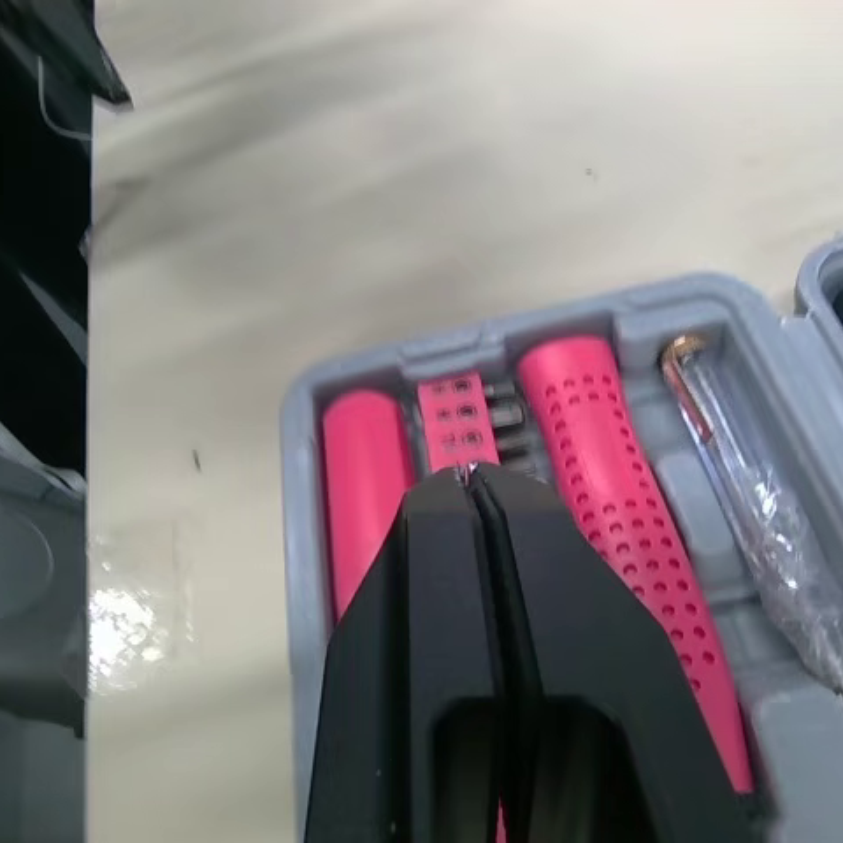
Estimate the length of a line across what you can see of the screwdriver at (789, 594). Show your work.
Actual size: about 1.5 cm
Edge pixels: (764, 608), (831, 573)
Size in the image = sqrt((831 - 764)^2 + (608 - 573)^2) = 76 px
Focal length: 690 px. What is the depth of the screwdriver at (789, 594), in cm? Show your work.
Depth = focal length * actual size / size in the image = 690 * 1.5 / 76 = 13.6 cm
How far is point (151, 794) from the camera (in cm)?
14.7
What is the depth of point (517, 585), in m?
0.068
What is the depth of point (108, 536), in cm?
18.6
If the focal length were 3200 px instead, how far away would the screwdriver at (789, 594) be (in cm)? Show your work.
Depth = focal length * actual size / size in the image = 3200 * 1.5 / 76 = 63.2 cm
